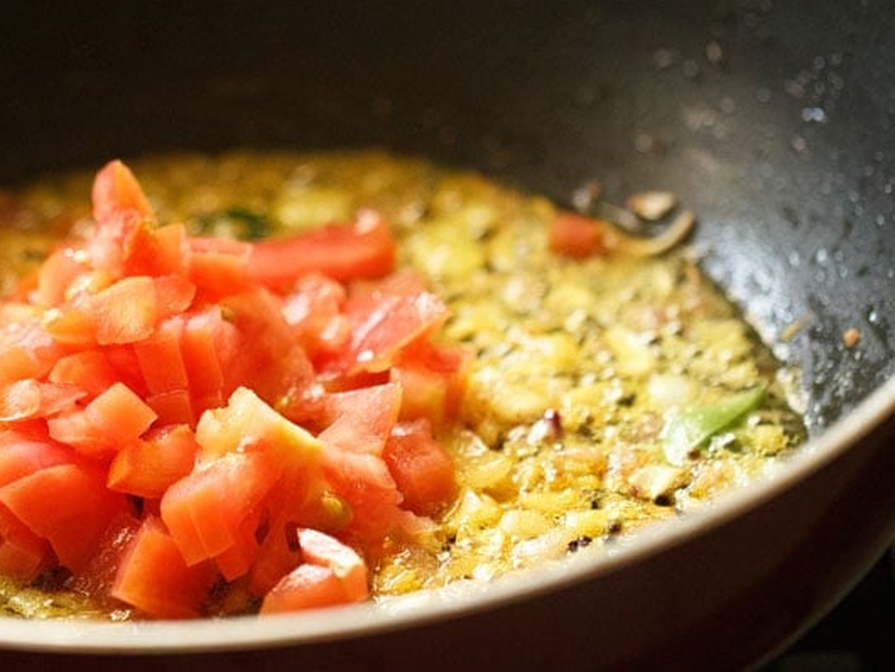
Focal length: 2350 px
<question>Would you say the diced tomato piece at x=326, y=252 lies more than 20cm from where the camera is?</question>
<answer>Yes.</answer>
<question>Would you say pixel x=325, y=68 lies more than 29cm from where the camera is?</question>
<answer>Yes.</answer>
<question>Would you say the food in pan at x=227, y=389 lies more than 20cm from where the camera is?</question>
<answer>Yes.</answer>
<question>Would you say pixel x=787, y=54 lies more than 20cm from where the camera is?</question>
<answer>Yes.</answer>
